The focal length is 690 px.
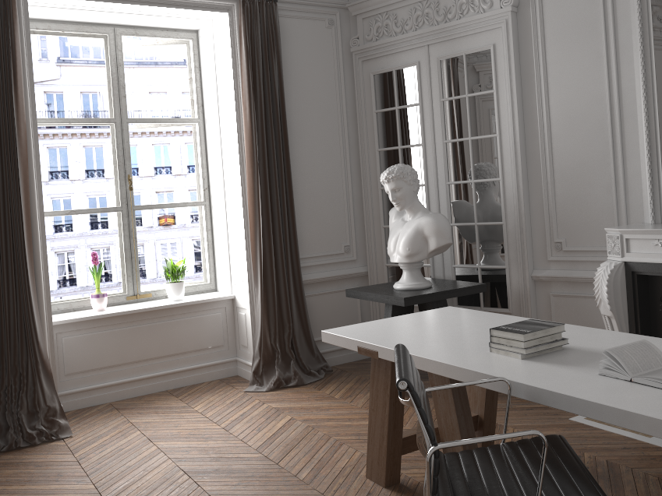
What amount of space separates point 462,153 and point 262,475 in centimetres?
286

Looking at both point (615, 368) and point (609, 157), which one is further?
point (609, 157)

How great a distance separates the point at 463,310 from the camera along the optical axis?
4013 millimetres

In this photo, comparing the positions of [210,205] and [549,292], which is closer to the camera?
[549,292]

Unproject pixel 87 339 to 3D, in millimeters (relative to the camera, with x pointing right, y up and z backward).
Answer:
(-1850, -695, -5371)

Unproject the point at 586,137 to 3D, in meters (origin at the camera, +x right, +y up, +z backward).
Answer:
(1.78, 0.77, -4.69)

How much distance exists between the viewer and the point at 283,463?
3923 millimetres

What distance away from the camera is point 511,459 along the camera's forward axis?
92.6 inches

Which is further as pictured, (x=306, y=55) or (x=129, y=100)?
(x=129, y=100)

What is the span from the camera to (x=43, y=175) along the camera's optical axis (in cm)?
814

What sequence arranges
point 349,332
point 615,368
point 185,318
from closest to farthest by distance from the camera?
point 615,368 < point 349,332 < point 185,318

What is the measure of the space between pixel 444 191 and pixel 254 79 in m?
1.78

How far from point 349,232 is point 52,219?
4030mm

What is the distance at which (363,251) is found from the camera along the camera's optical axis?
20.4ft

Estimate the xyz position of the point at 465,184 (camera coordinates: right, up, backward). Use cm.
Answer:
(105, 50, -536)

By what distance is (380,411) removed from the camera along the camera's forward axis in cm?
345

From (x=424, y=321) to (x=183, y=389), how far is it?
2647mm

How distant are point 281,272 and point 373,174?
3.94ft

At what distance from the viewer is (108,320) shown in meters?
5.45

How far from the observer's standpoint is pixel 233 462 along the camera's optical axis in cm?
400

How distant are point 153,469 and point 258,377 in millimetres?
1594

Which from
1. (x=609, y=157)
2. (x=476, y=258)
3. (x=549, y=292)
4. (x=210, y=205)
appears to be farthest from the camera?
(x=210, y=205)

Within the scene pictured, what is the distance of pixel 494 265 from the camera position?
5.25 metres
